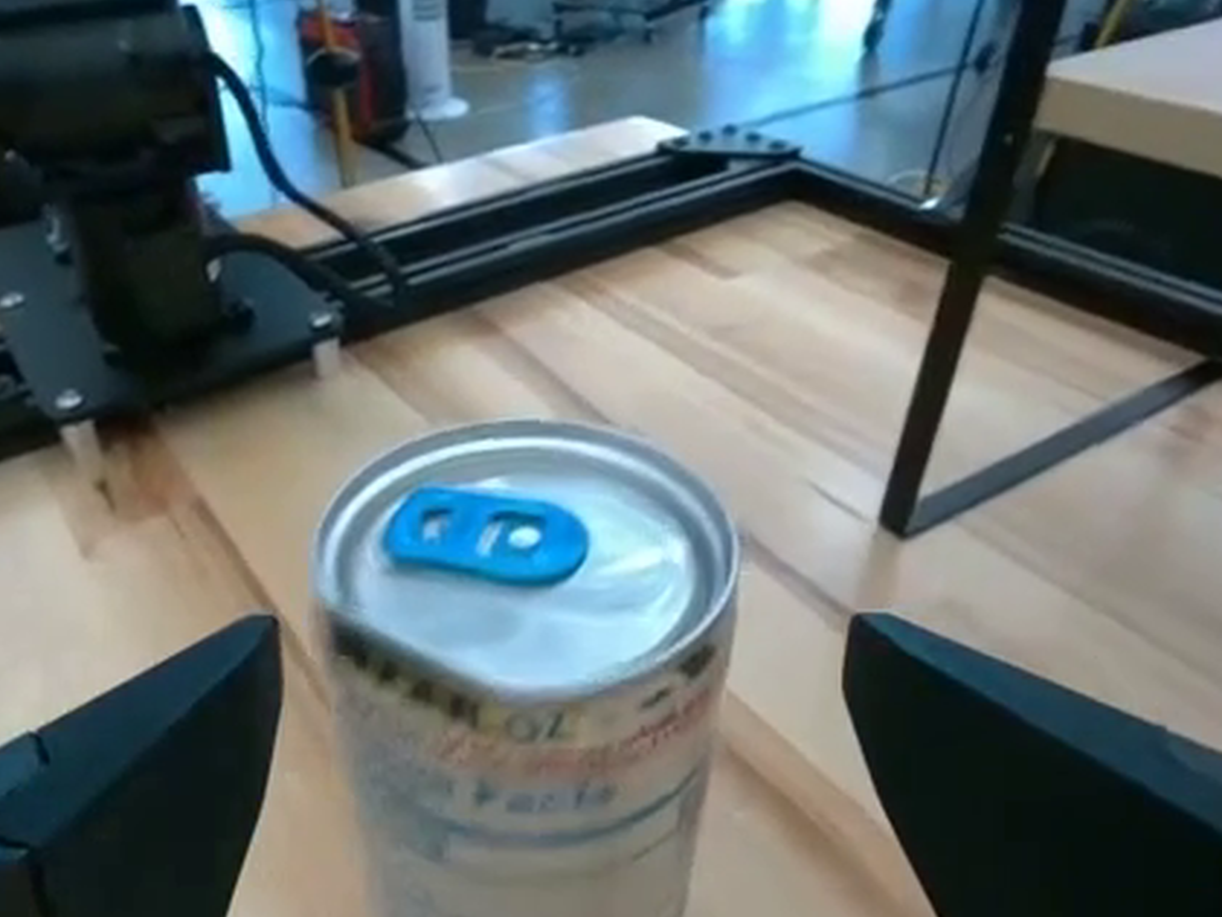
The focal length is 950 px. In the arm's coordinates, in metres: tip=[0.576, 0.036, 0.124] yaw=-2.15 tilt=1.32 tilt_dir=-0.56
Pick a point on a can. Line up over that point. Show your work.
Can: at (523, 549)
Where the gripper would land: (576, 650)
Error right in the picture ≈ -0.005 m
Error up in the picture ≈ 0.011 m
Picture right, in the arm's axes = (cos(yaw), sin(yaw)) = (cos(-2.15), sin(-2.15)) = (-0.547, -0.837)
Picture up, in the arm's axes = (-sin(yaw), cos(yaw)) = (0.837, -0.547)
Move = error right * picture right + error up * picture up = -0.005 * (-0.547, -0.837) + 0.011 * (0.837, -0.547) = (0.012, -0.002) m
Goal = tip + move = (0.576, 0.036) + (0.012, -0.002) = (0.588, 0.034) m
Length of the move = sqrt(0.012^2 + (-0.002)^2) = 0.012 m
Lined up before moving (within 0.02 m)? 0.012 < 0.02, so yes
